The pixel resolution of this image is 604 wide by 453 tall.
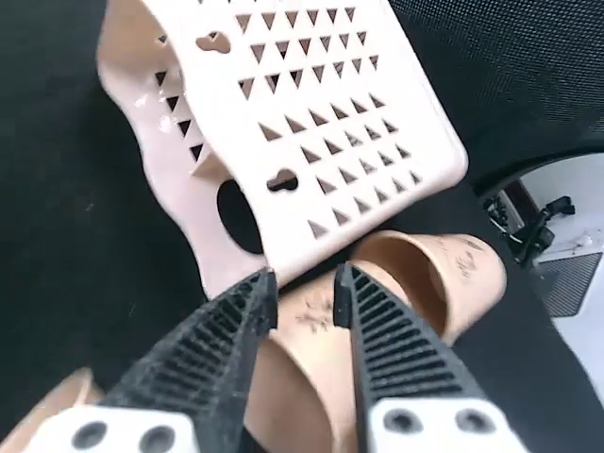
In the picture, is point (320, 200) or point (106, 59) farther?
point (106, 59)

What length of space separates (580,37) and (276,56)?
29.9 cm

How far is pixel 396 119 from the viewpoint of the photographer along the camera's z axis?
224 mm

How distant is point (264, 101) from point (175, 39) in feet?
0.138

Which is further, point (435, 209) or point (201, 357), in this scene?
point (435, 209)

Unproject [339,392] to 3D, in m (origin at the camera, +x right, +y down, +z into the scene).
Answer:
(0.017, 0.070, 0.177)

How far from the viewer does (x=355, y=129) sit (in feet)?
0.677

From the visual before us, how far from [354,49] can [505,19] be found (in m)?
0.217

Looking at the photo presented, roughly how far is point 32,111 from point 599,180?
167.1 centimetres

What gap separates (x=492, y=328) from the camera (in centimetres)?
35.0

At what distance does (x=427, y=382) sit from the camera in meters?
0.089

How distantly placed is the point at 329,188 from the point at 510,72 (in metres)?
0.307

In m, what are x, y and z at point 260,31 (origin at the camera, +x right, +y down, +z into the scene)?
(-0.016, -0.084, 0.190)

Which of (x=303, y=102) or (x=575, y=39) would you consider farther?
(x=575, y=39)

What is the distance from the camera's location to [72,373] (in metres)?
0.193

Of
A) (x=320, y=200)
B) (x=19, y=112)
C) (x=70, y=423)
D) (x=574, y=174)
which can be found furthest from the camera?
(x=574, y=174)

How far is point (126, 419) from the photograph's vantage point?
7.5cm

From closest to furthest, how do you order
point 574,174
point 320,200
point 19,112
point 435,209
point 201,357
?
1. point 201,357
2. point 320,200
3. point 19,112
4. point 435,209
5. point 574,174

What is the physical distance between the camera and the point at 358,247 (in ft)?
0.914

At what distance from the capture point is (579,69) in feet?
1.227

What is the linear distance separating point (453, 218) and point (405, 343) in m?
0.289

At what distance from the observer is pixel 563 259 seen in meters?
1.268

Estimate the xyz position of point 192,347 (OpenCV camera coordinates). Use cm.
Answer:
(-2.4, 2.9, 9.9)
